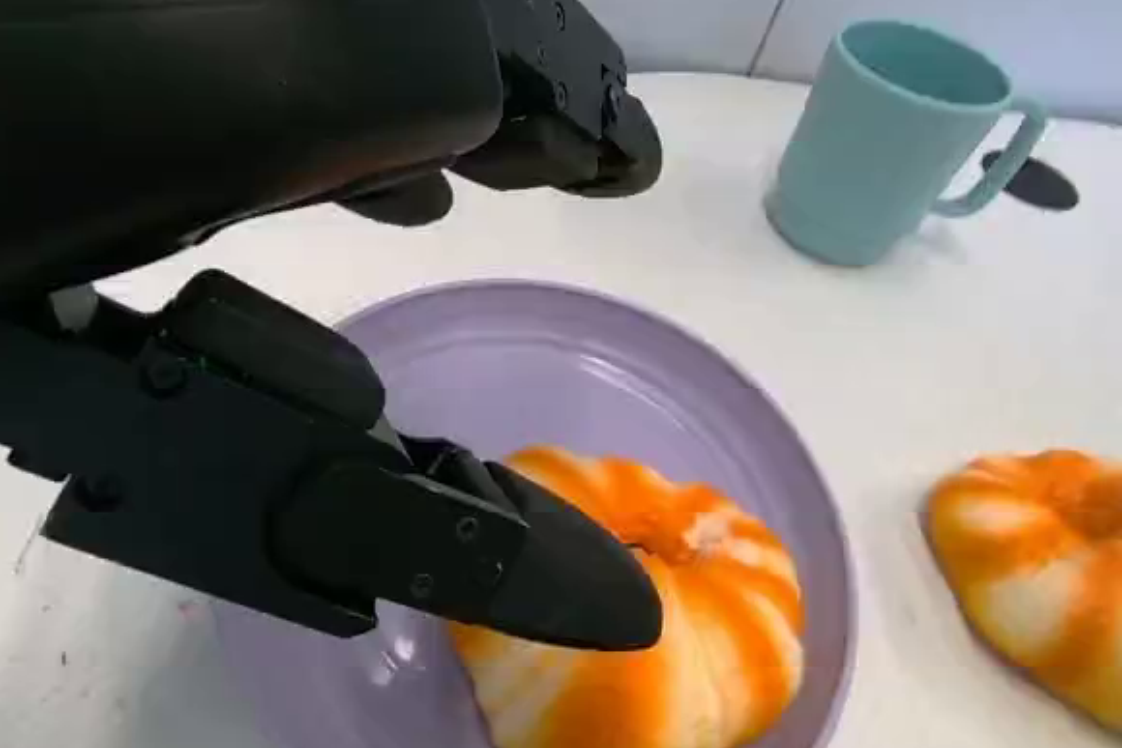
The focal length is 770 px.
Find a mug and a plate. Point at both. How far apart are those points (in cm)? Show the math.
Mug: at (904, 99), depth ≈ 31.3 cm
Plate: at (496, 366), depth ≈ 30.2 cm
Offset across the image ≈ 20.1 cm
Depth offset = 31.3 - 30.2 = 1.1 cm
Total distance = √(offset across the image² + depth offset²) = √(20.1² + 1.1²) = 20.1 cm
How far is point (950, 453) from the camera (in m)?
0.319
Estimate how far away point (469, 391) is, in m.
0.293
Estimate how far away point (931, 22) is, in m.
0.475
